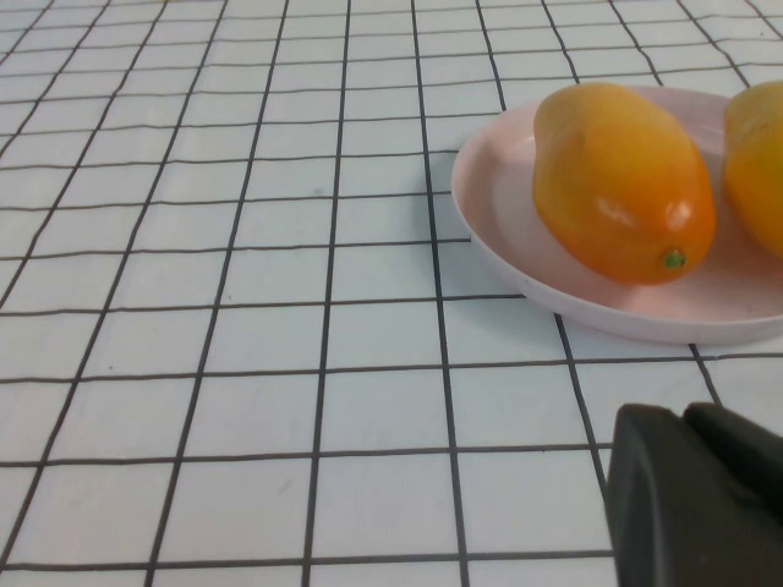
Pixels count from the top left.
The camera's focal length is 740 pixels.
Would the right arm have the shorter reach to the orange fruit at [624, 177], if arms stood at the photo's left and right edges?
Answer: yes
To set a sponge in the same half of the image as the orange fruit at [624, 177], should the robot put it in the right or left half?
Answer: right
